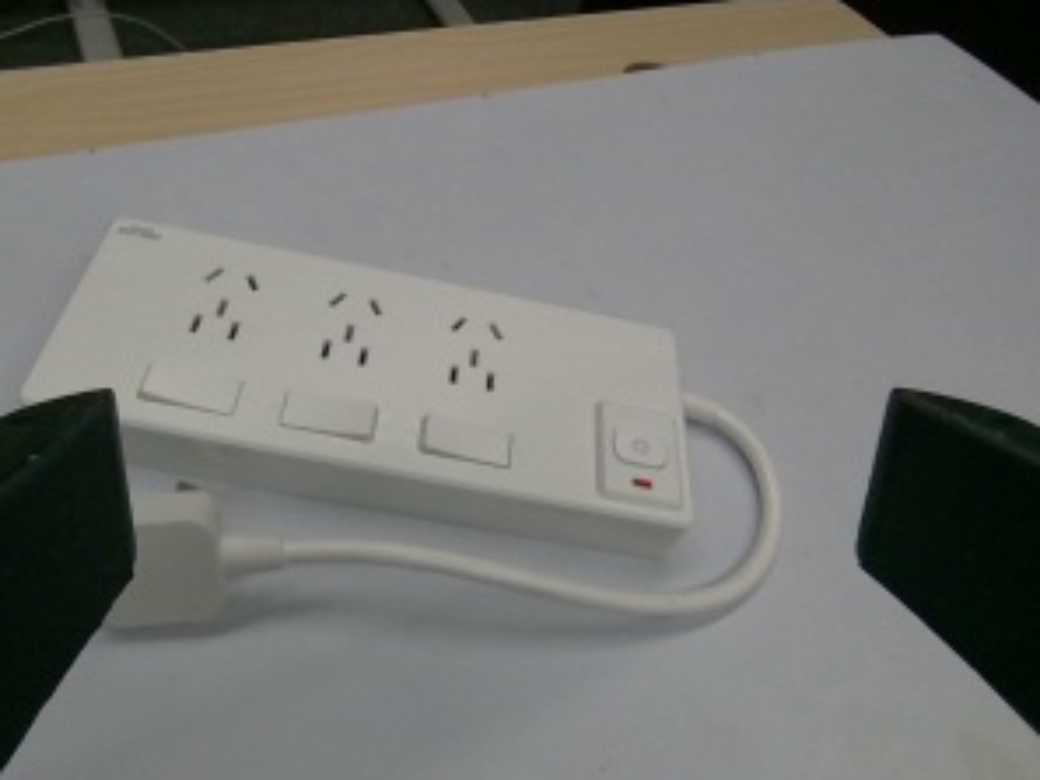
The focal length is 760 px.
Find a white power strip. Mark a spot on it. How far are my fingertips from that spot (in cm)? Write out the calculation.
Where the fingertips would meet: pixel (509, 460), depth ≈ 11.4 cm
White power strip: pixel (355, 383), depth ≈ 25.1 cm
Forward = object depth - fingertip depth = 25.1 - 11.4 = 13.7 cm
Right of the fingertips ≈ -3.9 cm
Down from the fingertips ≈ -1.6 cm
Distance = sqrt(forward^2 + right^2 + down^2) = sqrt(13.7^2 + (-3.9)^2 + (-1.6)^2) = 14.3 cm
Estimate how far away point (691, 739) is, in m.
0.23
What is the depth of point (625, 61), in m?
0.49
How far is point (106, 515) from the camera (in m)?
0.08
